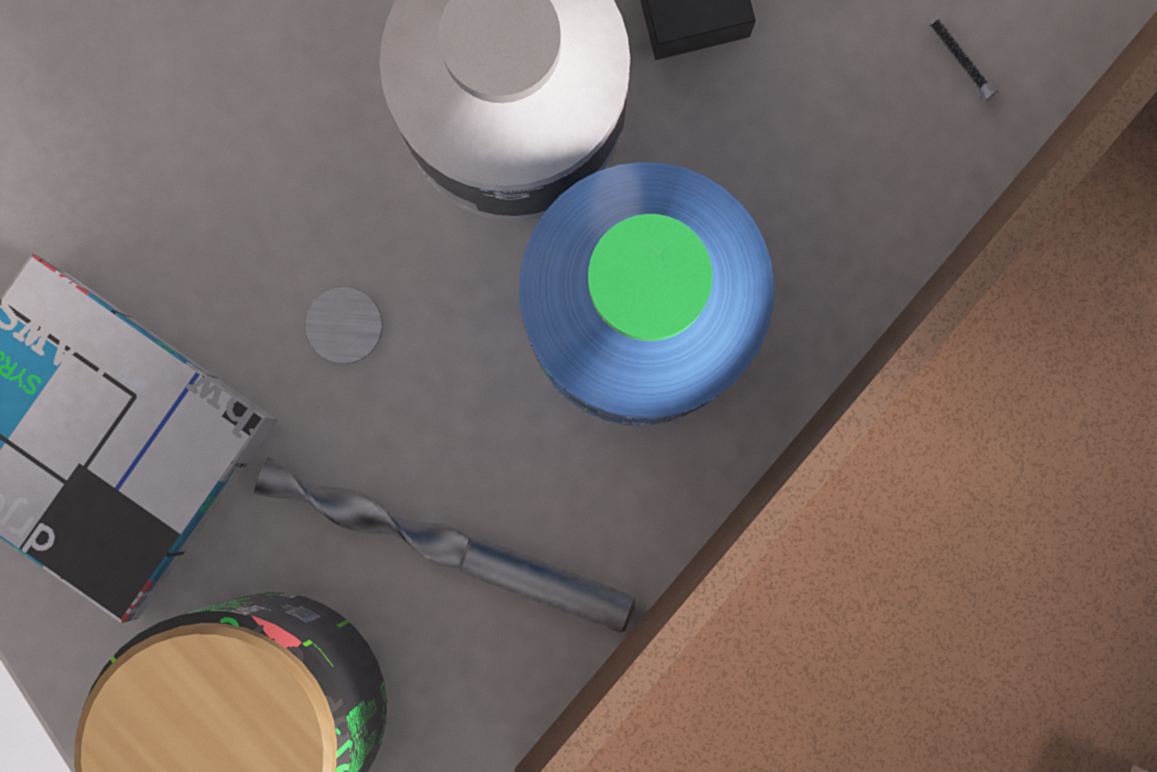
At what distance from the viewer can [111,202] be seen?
31.65 inches

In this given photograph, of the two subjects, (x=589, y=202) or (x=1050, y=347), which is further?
(x=1050, y=347)

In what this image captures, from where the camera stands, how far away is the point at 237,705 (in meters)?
0.649

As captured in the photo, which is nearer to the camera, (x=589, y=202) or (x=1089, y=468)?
(x=589, y=202)

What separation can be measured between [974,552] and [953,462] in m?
0.027

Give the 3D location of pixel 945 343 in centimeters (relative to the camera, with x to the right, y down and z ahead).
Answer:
(10.7, -1.3, 79.9)

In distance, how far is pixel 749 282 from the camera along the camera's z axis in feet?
2.277

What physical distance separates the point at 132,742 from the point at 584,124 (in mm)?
193

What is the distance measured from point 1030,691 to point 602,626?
126mm

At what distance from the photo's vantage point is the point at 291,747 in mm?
649

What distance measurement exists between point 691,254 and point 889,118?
6.44 inches

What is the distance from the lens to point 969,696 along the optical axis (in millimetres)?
795

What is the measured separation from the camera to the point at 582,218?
27.23 inches

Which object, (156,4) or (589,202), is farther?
(156,4)

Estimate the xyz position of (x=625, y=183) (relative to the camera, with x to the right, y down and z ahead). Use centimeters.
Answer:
(1.2, -5.1, 69.6)

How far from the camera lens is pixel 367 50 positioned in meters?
0.805

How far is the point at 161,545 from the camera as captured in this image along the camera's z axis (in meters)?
0.770
